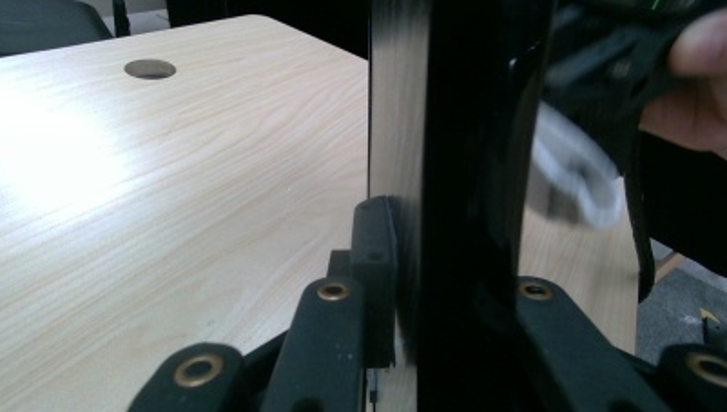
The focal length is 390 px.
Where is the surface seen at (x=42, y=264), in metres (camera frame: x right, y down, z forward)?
(-0.190, 0.034, 0.235)

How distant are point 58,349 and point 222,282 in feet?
0.279

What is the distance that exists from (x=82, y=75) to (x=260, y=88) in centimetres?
17.2

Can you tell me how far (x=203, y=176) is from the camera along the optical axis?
0.319 metres

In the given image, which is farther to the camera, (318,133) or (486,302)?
(318,133)

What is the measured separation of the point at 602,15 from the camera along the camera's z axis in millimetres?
171

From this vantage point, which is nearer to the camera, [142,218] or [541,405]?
[541,405]

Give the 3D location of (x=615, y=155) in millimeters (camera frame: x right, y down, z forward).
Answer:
(145, -29, 222)

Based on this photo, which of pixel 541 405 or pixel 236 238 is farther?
pixel 236 238

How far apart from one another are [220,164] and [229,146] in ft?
0.092

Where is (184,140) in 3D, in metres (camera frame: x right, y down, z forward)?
(-0.159, -0.058, 0.350)

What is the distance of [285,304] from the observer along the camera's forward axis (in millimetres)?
248

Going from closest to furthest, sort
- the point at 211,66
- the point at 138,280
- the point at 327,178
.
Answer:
the point at 138,280 → the point at 327,178 → the point at 211,66

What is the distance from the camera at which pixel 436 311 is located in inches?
2.51

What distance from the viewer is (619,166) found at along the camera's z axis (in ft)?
0.745

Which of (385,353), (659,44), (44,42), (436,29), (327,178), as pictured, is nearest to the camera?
(436,29)

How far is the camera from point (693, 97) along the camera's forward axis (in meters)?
0.200

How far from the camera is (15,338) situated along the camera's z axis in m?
0.203

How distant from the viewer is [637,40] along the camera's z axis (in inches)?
5.92

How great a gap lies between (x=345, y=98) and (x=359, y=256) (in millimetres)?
410

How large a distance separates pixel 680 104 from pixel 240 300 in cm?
27.2

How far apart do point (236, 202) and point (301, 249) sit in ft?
0.222

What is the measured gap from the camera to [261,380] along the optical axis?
0.222 feet
